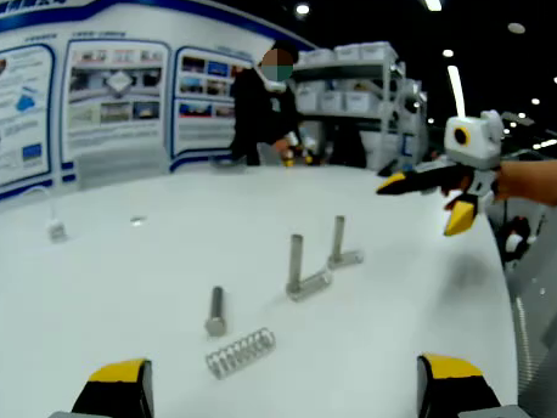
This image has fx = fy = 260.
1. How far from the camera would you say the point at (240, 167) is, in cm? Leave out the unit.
107.9
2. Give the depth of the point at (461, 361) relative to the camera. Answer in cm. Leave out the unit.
7.5
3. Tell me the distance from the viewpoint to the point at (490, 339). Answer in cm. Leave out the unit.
15.6
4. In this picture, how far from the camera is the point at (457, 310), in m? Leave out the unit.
0.208
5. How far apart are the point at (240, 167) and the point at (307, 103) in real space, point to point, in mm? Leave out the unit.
2072
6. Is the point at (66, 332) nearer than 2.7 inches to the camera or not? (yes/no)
No.
